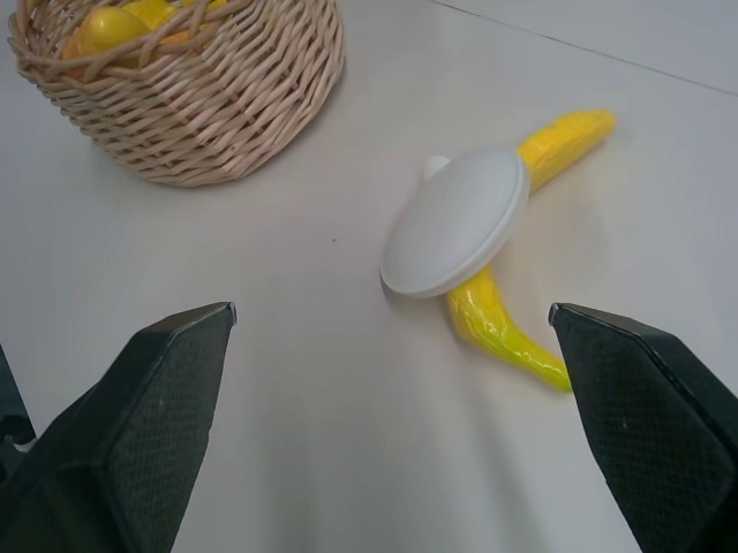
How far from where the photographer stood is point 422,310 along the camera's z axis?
0.757 ft

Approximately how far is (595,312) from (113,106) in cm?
26.1

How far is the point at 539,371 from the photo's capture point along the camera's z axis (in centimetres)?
18.5

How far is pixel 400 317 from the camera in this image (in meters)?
0.233

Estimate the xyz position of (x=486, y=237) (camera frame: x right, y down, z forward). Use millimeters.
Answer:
(49, -15, 179)

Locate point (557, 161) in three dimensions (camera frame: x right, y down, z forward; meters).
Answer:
(0.096, -0.056, 0.222)

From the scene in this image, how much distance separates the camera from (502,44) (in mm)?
311

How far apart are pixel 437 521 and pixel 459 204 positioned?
0.132m

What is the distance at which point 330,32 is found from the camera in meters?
0.290

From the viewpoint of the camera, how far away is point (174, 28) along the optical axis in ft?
0.729

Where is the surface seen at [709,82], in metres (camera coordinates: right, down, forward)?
(0.193, -0.107, 0.249)

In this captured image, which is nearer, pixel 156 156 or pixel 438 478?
pixel 438 478

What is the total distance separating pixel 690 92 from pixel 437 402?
22.1 cm

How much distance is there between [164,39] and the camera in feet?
0.740

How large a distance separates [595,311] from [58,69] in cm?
28.1

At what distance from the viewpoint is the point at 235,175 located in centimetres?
29.5

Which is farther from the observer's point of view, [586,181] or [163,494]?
[586,181]

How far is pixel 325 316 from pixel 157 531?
0.182 meters

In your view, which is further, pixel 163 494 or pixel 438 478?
pixel 438 478

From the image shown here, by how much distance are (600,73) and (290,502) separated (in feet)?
0.970

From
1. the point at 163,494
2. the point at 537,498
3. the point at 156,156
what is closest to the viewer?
the point at 163,494

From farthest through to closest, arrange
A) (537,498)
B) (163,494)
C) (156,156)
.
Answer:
(156,156) → (537,498) → (163,494)

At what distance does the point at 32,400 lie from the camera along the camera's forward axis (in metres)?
0.275
